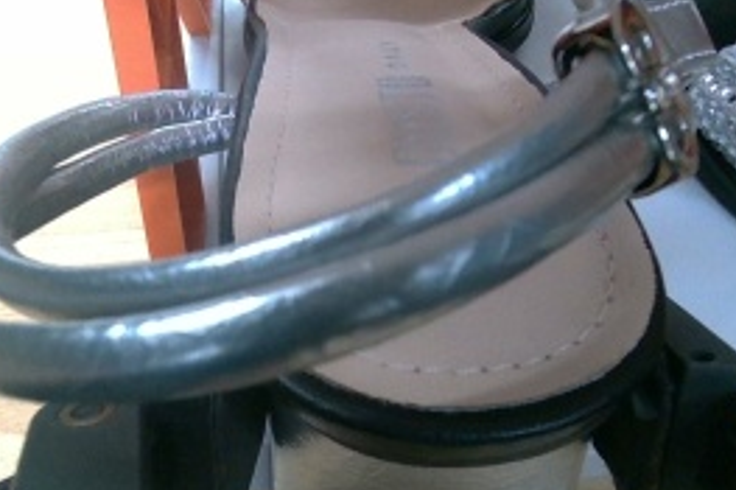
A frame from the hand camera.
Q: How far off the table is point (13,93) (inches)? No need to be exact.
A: 0
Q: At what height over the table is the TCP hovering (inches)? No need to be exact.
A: 1
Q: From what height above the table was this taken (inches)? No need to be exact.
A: 5
